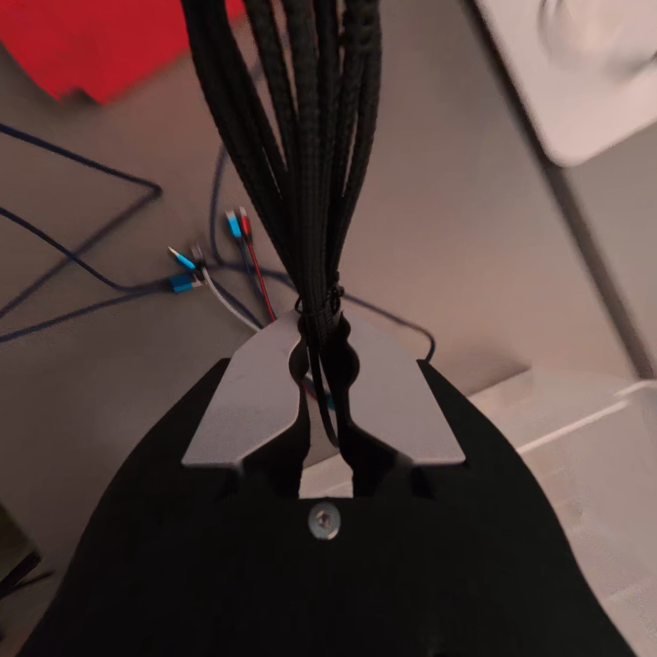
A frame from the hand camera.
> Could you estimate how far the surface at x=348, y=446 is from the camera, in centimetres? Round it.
Looks like 8 centimetres.
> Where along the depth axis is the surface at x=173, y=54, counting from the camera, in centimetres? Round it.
23 centimetres.
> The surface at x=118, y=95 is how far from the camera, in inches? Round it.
About 9 inches from the camera.
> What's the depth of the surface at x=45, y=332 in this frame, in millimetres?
Roughly 235 millimetres from the viewpoint.
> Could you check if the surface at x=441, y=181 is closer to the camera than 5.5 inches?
No.
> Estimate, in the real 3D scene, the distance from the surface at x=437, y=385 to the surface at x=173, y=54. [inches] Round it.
~13 inches
